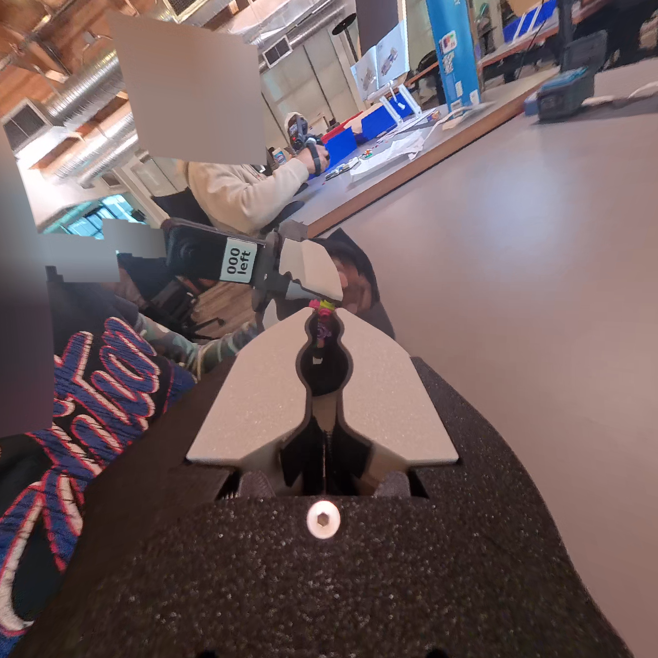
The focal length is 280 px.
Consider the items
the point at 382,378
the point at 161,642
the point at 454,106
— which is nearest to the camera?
the point at 161,642

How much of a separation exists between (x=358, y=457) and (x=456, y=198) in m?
0.514

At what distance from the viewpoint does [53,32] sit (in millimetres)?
3275

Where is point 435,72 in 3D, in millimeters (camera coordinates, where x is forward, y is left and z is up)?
(3328, -1279, 3092)

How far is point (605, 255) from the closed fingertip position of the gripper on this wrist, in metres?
0.263

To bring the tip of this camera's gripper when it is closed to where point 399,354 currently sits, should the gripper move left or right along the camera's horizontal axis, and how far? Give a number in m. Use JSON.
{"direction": "right", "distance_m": 0.027}

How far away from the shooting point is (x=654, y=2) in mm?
1374

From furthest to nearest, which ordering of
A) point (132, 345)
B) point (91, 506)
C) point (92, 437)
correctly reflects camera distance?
point (132, 345) → point (92, 437) → point (91, 506)

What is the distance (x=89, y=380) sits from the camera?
229 millimetres

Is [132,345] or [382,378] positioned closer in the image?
[382,378]

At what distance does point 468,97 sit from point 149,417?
94.2cm

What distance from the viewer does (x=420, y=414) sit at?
75 millimetres

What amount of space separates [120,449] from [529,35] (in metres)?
3.101

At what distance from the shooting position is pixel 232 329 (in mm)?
2566

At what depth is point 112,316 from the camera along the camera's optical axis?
0.296 m

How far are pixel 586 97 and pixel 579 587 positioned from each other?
0.721 meters

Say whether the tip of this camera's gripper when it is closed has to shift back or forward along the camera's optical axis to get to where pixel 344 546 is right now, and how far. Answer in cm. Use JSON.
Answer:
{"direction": "back", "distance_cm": 9.8}

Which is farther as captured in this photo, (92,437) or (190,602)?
(92,437)

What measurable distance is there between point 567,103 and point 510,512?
2.273 feet

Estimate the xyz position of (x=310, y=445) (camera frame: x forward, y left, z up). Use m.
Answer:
(0.232, 0.015, -0.097)

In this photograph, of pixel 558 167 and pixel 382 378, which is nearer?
pixel 382 378

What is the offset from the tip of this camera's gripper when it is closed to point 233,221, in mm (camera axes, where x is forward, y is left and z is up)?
(803, 325, 360)

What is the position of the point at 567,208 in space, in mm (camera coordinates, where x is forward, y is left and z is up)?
(307, -265, 134)

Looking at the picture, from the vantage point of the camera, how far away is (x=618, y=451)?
144mm

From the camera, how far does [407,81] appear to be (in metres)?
3.493

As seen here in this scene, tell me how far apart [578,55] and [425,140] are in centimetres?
30.6

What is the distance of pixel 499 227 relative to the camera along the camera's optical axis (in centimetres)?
34.5
